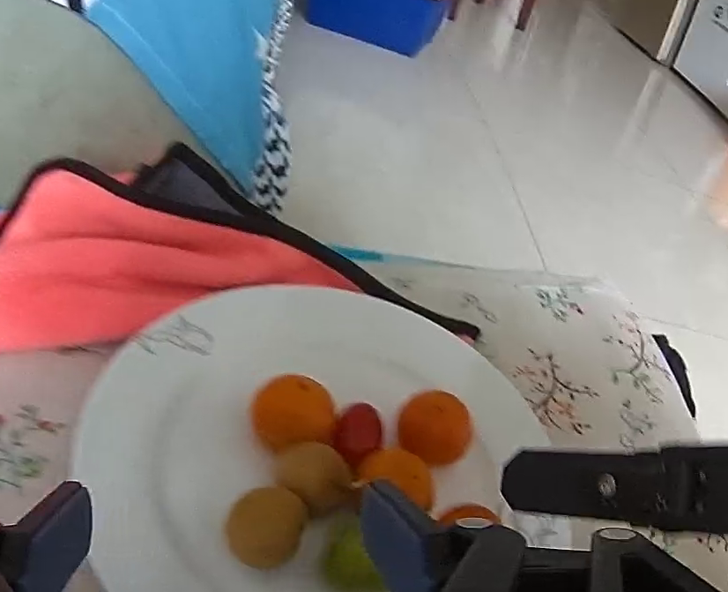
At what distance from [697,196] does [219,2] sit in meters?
1.597

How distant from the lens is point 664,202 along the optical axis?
4.769 feet

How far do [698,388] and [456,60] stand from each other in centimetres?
116.4

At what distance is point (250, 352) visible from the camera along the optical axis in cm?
29.1

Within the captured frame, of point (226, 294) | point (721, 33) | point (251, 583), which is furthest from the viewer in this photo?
point (721, 33)

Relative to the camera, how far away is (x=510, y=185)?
1.256 metres

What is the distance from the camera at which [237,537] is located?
208 millimetres

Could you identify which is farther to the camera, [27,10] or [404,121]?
[404,121]

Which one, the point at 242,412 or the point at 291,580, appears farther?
the point at 242,412

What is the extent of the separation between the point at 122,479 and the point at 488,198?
105.2 cm

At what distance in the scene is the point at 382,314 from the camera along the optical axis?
1.069 ft

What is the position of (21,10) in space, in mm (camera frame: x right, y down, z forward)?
(-168, -152, 284)

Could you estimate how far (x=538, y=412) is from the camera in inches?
12.98

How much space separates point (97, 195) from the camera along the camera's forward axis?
11.41 inches

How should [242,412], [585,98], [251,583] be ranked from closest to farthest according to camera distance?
[251,583]
[242,412]
[585,98]

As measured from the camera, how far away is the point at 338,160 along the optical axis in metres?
1.154

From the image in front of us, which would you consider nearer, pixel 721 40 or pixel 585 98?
pixel 585 98

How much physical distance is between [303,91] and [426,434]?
1.196 m

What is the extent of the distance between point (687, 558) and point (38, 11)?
1.399 feet

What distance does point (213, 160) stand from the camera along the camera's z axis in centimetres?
36.0

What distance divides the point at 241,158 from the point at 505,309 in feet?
0.583

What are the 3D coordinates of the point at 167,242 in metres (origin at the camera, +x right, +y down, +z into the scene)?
(-0.093, -0.026, 0.305)

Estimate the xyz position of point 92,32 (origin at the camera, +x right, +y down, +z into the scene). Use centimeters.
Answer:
(-13.3, -13.8, 29.7)
